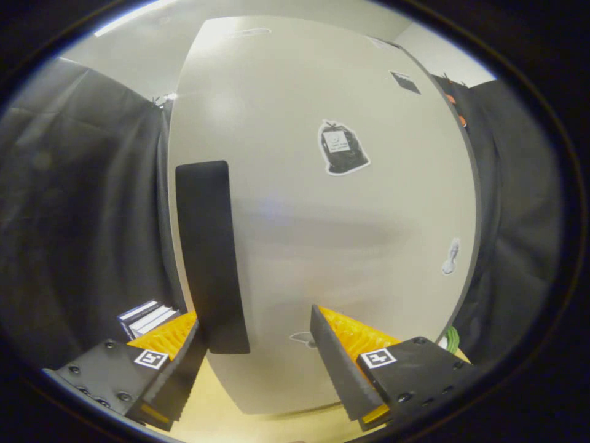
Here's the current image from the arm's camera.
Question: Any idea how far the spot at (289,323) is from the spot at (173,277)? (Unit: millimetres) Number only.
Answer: 766

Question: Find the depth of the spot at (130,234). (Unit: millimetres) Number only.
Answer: 558

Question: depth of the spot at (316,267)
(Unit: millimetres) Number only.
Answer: 144

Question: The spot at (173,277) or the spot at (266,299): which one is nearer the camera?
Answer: spot at (266,299)

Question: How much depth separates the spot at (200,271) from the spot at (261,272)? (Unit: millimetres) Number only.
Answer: 38

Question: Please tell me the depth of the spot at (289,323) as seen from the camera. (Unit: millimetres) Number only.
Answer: 143

